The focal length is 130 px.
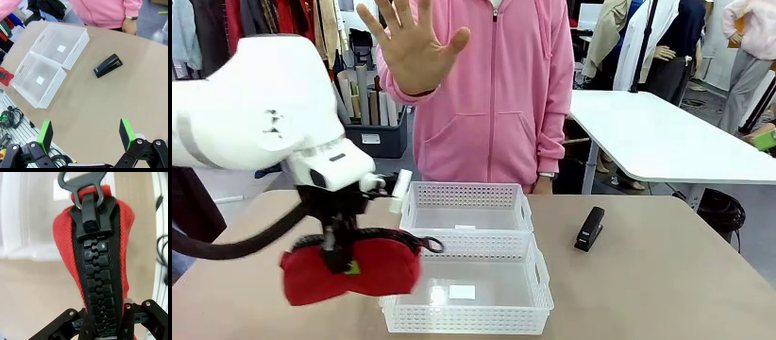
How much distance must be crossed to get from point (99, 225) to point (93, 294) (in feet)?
0.130

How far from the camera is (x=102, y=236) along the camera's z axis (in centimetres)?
6.9

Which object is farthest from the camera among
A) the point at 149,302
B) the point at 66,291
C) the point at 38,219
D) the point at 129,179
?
the point at 66,291

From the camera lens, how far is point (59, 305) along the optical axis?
0.325m

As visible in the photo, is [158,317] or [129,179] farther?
[129,179]

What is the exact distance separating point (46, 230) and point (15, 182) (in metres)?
0.137

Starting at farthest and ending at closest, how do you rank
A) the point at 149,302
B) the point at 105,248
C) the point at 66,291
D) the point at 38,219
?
the point at 66,291 > the point at 38,219 > the point at 149,302 > the point at 105,248

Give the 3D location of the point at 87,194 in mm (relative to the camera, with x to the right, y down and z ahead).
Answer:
(2, -42, 81)

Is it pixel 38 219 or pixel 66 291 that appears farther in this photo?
pixel 66 291

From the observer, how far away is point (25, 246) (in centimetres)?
26.4

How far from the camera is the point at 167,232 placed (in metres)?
0.362

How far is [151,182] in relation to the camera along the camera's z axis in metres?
0.222

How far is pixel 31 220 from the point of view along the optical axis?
0.279 metres

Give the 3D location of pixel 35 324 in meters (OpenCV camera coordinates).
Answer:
(-0.167, 0.224, 0.361)

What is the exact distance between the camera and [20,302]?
0.347 meters

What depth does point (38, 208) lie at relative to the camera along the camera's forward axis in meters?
0.271

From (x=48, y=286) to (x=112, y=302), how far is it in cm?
27.4

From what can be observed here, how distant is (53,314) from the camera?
0.336m

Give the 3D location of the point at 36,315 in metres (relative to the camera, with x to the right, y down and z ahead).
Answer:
(-0.150, 0.186, 0.349)

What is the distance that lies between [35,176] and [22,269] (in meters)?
0.241

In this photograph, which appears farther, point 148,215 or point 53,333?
point 148,215

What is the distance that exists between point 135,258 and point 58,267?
7.03 inches

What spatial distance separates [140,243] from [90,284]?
0.226 m
